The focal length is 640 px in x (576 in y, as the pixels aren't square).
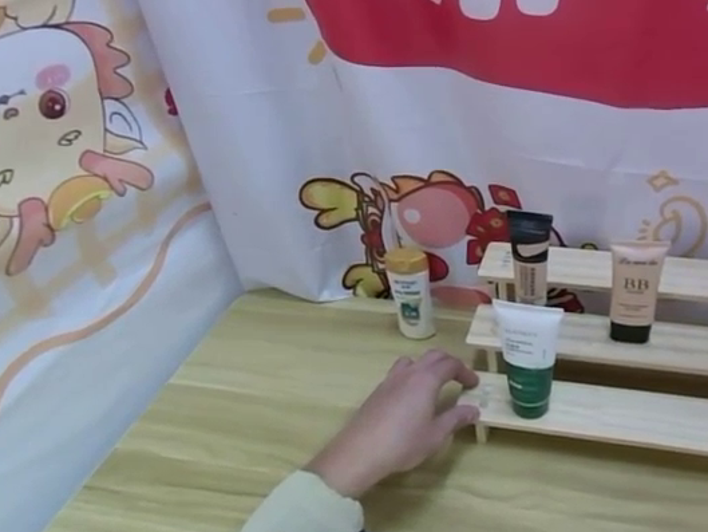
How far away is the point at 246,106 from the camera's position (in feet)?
2.14

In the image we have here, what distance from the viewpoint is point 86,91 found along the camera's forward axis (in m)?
0.59

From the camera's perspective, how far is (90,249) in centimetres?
62.6

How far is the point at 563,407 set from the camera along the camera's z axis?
0.55 meters

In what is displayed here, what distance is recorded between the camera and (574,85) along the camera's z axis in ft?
1.61

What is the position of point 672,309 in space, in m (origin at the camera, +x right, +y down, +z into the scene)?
(0.318, 0.052, 0.606)

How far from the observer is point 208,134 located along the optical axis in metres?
0.68

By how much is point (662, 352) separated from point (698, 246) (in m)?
0.12

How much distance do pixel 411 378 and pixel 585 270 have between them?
0.21 metres

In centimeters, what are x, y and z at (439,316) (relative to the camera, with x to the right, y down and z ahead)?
(9.3, 6.1, 70.1)

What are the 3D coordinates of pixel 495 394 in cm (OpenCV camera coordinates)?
(12.4, 12.5, 56.4)

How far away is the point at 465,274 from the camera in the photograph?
0.69m

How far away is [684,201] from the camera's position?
53.6 centimetres

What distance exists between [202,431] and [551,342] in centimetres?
34.9

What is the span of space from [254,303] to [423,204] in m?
0.26

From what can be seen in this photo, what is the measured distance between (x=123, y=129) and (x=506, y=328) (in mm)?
397

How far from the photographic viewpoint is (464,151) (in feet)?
1.99

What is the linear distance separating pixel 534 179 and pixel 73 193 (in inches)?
15.35
